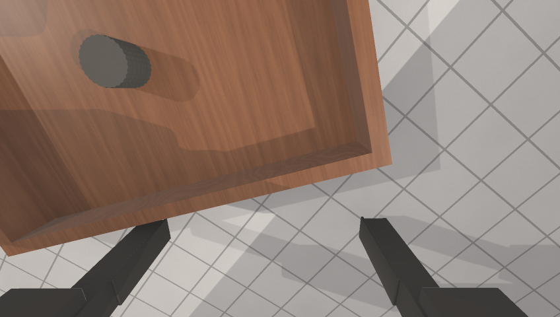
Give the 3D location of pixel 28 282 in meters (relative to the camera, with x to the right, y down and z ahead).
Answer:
(-0.144, 0.071, 0.127)

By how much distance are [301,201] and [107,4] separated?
0.108m

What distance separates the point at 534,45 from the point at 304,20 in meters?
0.085

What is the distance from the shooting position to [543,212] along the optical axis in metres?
0.101

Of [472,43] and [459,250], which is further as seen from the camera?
[459,250]

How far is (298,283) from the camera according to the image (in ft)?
0.392

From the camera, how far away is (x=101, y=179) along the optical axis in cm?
10.2

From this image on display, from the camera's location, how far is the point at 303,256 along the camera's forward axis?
114mm

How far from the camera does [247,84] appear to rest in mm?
87

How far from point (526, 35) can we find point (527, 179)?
59 mm

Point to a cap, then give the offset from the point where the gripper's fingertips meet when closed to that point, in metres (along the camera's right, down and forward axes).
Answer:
[114,62], offset (-0.048, -0.063, -0.026)

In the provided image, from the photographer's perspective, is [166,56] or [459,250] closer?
[166,56]

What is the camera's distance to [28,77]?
9.0 centimetres

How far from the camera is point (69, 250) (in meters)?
0.119

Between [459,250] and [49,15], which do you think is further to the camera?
[459,250]

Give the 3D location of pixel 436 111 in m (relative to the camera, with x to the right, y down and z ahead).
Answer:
(0.063, -0.019, 0.090)

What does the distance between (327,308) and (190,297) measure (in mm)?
77

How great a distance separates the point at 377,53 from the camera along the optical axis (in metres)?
0.085
